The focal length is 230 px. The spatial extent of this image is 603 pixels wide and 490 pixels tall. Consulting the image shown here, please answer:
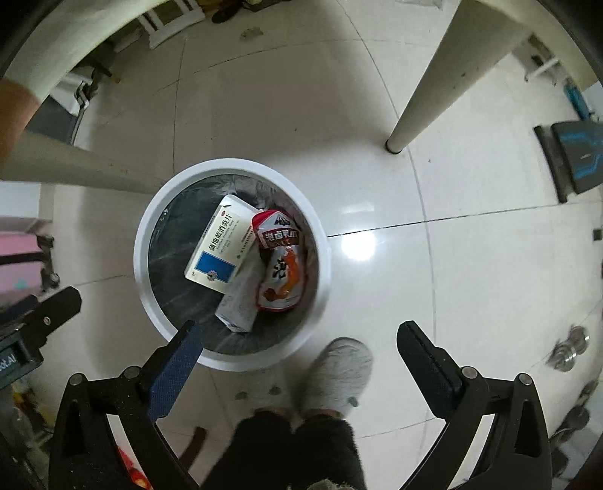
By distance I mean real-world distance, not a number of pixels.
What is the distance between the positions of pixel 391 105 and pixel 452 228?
1.096 ft

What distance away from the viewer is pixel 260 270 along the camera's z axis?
13.64 inches

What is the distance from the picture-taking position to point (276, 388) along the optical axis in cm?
43.4

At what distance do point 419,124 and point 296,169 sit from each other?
0.27 metres

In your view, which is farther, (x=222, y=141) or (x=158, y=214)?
(x=222, y=141)

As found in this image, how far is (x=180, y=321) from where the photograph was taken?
0.28 metres

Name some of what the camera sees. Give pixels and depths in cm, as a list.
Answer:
- red snack packet (281, 260): 34.2 cm
- cream medicine box (219, 249): 31.3 cm

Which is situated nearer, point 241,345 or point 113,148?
point 241,345

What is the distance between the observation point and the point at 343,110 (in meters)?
0.46

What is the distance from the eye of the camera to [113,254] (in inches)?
20.73

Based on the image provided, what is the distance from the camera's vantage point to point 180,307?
28.9cm

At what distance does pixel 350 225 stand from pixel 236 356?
13.48 inches

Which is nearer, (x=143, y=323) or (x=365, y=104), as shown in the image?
(x=365, y=104)

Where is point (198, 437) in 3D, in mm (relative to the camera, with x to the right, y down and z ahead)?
(-305, 553, 498)

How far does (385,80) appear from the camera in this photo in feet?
1.47

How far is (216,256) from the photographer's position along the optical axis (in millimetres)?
314

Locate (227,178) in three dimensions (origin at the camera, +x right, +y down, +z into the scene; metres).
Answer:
(-0.083, -0.092, 0.253)

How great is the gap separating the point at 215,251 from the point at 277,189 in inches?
5.47
